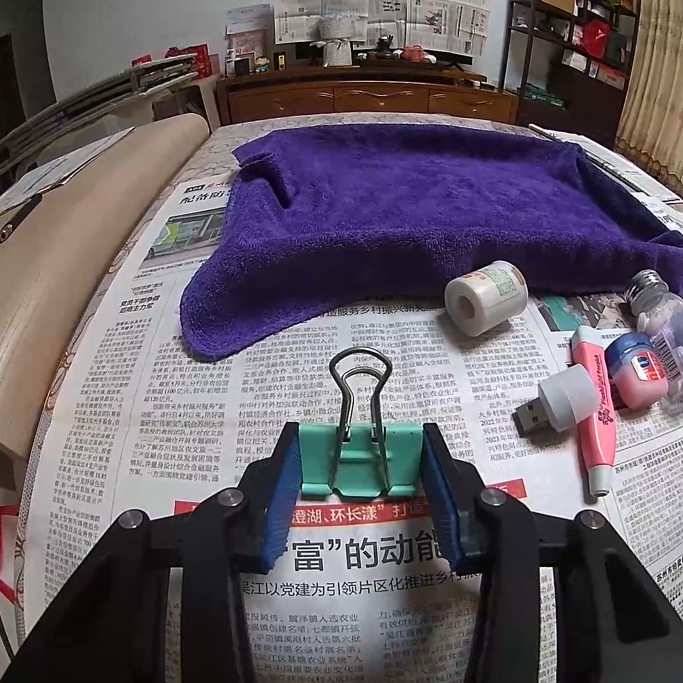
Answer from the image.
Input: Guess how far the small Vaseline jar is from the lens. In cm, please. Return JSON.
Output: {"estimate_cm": 12.7}
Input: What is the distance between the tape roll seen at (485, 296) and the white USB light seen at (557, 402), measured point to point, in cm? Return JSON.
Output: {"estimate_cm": 5.5}
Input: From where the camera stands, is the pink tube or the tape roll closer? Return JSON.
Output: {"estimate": "pink tube"}
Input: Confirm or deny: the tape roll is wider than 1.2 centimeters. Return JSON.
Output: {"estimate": true}
